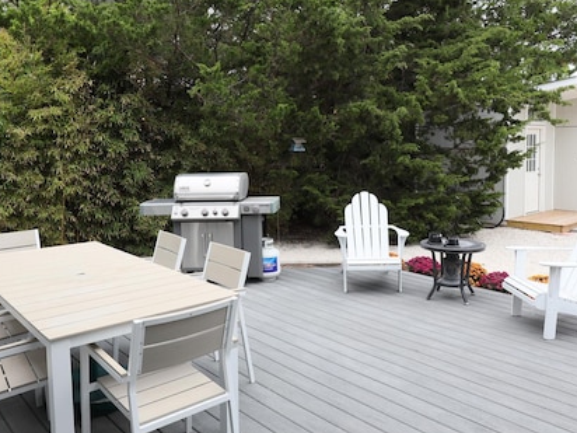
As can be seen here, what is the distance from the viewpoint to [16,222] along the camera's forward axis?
5.06m

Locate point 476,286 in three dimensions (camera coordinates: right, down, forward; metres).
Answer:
(1.76, 0.66, 4.84)

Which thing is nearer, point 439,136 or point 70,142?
point 70,142

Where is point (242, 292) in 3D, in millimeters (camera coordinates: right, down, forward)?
(-239, 394, 2647)

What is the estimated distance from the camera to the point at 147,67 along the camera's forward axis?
592 cm

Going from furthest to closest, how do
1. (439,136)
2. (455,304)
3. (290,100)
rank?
(439,136), (290,100), (455,304)

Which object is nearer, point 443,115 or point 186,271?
point 186,271

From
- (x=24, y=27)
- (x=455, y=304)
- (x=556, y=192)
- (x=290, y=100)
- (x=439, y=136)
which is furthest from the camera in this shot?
(x=556, y=192)

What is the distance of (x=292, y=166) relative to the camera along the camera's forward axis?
6.95 m

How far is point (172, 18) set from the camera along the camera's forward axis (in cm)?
532

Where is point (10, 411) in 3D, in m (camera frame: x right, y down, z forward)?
(-1.39, 0.97, 2.49)

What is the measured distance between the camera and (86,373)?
196cm

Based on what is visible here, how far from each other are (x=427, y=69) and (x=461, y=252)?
324 cm

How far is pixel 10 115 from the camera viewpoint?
4.95 meters

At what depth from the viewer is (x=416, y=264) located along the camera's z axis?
5.52 m

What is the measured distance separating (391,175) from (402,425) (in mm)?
5064

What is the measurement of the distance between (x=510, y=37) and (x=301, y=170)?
11.0ft

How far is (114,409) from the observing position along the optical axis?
2.51 m

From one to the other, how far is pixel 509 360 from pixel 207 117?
435 cm

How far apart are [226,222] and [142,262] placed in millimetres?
1979

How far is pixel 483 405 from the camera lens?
2.58 m

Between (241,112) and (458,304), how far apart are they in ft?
10.5

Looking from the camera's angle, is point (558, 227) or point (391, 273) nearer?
point (391, 273)
